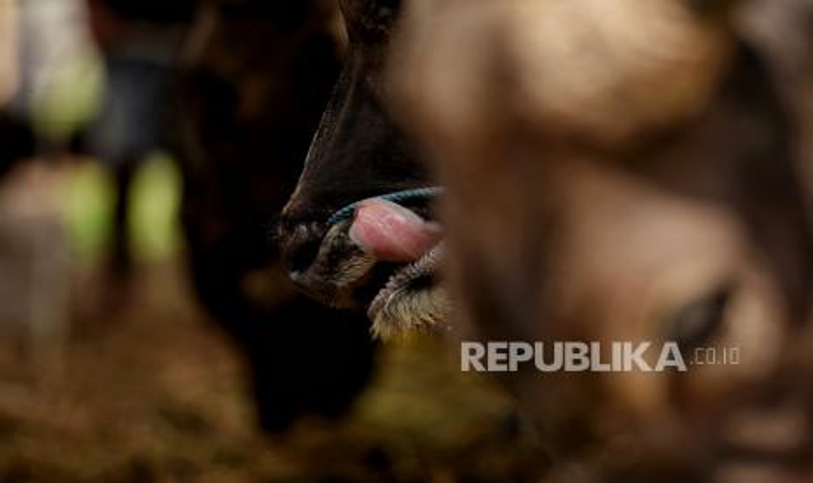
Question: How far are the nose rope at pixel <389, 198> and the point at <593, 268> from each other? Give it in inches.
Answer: They're about 35.7 in apart.

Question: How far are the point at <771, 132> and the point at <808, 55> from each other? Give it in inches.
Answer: They're about 2.2 in apart.

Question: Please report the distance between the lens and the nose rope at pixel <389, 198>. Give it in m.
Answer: Approximately 2.722 m.

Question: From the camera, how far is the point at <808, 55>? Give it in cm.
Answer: Around 185.9 cm.

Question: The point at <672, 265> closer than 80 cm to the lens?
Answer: No.

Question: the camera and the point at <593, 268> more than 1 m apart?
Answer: Yes.

